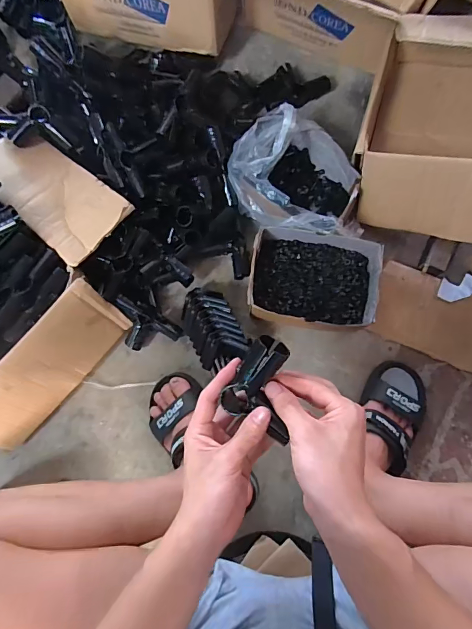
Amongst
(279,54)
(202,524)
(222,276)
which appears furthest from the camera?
(279,54)

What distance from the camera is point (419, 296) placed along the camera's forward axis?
0.73 meters

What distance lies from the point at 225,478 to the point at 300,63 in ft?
2.77

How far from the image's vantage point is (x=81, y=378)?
0.70 meters

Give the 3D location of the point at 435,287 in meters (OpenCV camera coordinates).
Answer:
(0.368, -0.049, 0.718)

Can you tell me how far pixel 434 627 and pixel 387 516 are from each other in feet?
0.73

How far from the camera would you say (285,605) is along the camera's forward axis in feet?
1.39

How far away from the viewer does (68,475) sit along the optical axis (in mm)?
675

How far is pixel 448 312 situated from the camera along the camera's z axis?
2.362 feet

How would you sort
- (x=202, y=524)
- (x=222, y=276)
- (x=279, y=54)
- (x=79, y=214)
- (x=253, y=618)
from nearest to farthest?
(x=202, y=524) < (x=253, y=618) < (x=79, y=214) < (x=222, y=276) < (x=279, y=54)

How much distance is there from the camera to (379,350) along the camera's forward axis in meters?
0.71

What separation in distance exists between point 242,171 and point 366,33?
40.7cm

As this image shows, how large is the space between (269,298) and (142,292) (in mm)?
223

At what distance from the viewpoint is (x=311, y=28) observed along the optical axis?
794 mm

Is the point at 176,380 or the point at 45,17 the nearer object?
the point at 176,380

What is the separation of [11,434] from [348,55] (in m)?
0.94

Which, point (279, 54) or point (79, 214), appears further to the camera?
point (279, 54)

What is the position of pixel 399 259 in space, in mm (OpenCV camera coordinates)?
(310, -104, 741)

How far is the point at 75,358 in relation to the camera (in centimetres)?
66.5

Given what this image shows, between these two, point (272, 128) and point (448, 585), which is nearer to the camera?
point (448, 585)

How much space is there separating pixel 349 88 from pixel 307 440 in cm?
78.0

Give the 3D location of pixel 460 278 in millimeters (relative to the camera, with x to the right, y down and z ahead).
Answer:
(419, -66, 726)

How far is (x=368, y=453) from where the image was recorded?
586 millimetres
